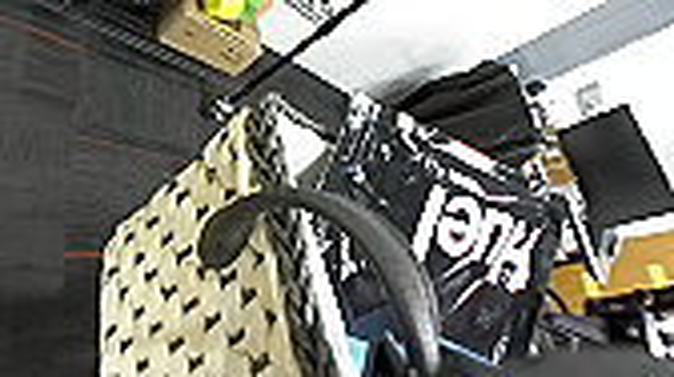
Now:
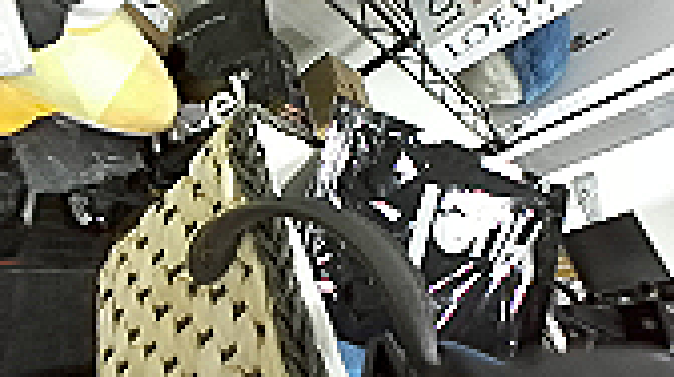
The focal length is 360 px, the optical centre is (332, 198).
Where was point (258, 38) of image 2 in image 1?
out of view
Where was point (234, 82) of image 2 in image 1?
out of view
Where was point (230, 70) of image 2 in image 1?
out of view
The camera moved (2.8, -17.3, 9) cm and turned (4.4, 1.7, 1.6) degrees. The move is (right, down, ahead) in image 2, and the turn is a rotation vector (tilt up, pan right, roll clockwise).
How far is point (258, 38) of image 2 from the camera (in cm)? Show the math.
Match in image 1: out of view, so can't triangulate
Estimated depth ≈ 53.7 cm
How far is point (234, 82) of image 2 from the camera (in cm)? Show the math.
Match in image 1: out of view, so can't triangulate
Estimated depth ≈ 52.2 cm
